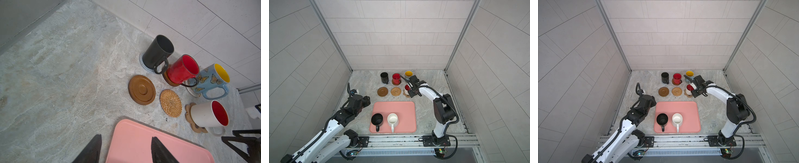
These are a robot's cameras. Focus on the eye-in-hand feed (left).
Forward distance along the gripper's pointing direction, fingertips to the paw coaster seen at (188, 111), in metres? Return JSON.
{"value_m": 0.236}

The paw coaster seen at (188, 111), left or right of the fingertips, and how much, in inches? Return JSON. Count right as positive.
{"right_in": 10.5}

